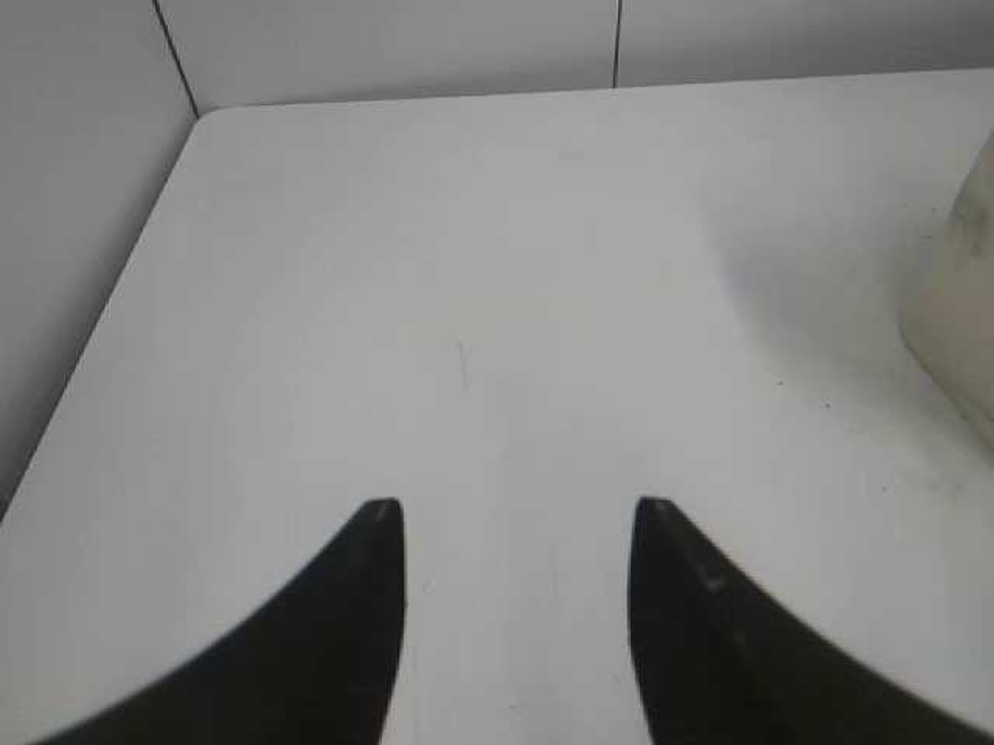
> Please say whether the bag seen at (955, 294) lies to the right of the robot's hand. (yes/no)
Yes
> Forward distance along the gripper's axis, fingertips to the bag seen at (955, 294)? Reply in plain English.
Only counting the approach direction, the bag seen at (955, 294) is forward of the fingertip plane by 10.8 in.
